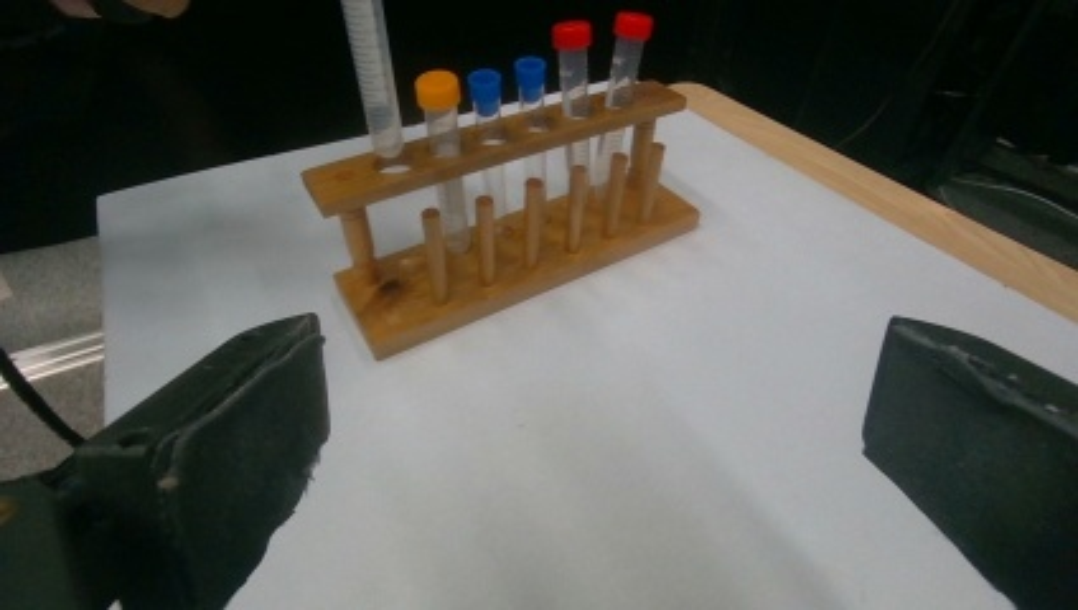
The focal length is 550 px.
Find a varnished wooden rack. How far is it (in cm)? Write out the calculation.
Location: (420, 291)
Edges: (353, 261), (659, 164)
Size in pixels = sqrt((659 - 353)^2 + (261 - 164)^2) = 321 px
Real size ≈ 19.4 cm
Depth = focal length * real size / size in pixels = 550 * 19.4 / 321 = 33.2 cm
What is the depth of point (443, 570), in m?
0.22
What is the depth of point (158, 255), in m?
0.37
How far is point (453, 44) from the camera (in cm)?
116.4
